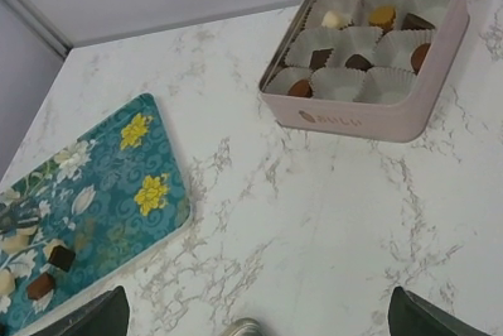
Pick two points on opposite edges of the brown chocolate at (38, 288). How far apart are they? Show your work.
Real size ≈ 4.0 cm
Endpoints: (28, 297), (52, 277)
Size in pixels = sqrt((52 - 28)^2 + (297 - 277)^2) = 31 px
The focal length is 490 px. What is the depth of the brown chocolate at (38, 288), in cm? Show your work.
Distance from the camera = focal length * real size / size in pixels = 490 * 4.0 / 31 = 63.2 cm
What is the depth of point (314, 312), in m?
0.461
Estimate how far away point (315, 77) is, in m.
0.548
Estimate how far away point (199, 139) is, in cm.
64.2
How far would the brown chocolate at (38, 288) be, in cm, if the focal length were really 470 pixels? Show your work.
Distance from the camera = focal length * real size / size in pixels = 470 * 4.0 / 31 = 60.6 cm
